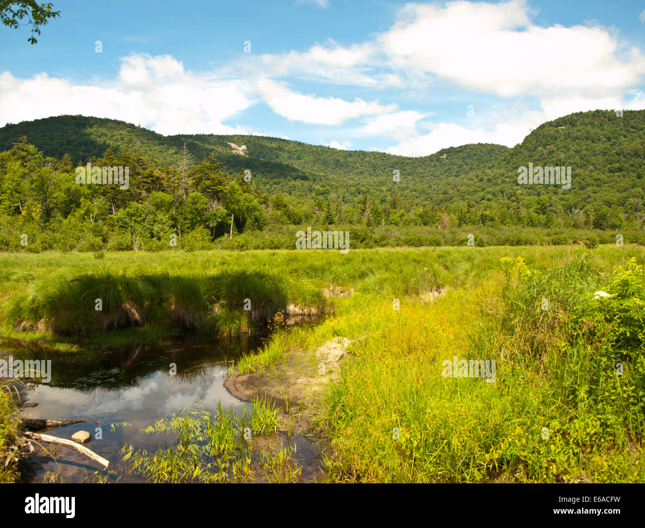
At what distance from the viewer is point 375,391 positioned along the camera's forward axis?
611 centimetres

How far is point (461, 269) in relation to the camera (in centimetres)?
1959

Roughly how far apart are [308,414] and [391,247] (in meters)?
43.3

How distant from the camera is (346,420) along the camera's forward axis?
20.0 feet

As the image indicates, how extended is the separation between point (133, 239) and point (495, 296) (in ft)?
162

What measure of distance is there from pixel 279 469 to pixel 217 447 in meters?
1.15

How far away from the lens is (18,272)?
1588 cm

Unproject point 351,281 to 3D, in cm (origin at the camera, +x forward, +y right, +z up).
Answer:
(1848, 144, -88)

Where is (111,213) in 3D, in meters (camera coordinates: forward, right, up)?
(56.28, -32.51, 7.72)

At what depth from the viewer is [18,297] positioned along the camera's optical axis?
11.9 m

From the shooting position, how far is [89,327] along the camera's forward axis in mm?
11594

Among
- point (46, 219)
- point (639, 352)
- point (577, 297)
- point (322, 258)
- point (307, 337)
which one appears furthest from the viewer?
point (46, 219)

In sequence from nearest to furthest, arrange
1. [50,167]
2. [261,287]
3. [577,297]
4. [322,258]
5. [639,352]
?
[639,352] → [577,297] → [261,287] → [322,258] → [50,167]

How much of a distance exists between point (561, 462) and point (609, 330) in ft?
6.73

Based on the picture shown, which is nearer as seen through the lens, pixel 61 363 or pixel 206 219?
pixel 61 363

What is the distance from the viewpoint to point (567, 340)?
6.09 meters

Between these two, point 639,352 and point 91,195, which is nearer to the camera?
point 639,352

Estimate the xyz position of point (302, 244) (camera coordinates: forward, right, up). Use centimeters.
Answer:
(4553, -250, 241)

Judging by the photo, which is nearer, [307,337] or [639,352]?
[639,352]

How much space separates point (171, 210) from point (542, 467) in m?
59.8

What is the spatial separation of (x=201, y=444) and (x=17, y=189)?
6531 cm

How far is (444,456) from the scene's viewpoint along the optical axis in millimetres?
4664

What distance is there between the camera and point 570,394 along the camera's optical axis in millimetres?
5113
